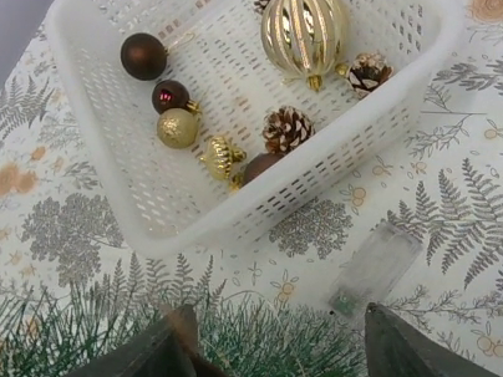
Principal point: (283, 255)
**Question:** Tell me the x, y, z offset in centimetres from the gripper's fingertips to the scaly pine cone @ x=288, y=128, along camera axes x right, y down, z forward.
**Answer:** (0.5, -12.0, 23.7)

